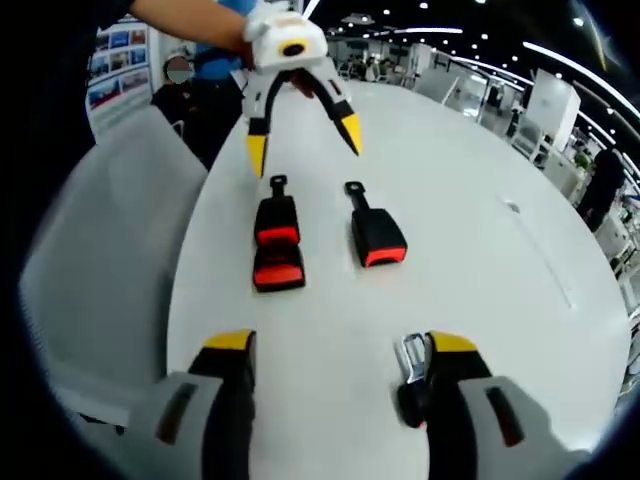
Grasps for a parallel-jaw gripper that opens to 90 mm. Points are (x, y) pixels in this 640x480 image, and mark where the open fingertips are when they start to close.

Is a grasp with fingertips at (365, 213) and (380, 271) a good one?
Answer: Yes

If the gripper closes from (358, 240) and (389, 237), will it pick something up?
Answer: No

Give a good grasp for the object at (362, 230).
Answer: [[344, 262], [414, 253]]

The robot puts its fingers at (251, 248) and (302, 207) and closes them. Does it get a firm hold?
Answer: Yes

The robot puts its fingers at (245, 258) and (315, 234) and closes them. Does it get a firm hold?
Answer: Yes

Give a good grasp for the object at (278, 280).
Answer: [[247, 245], [309, 236]]

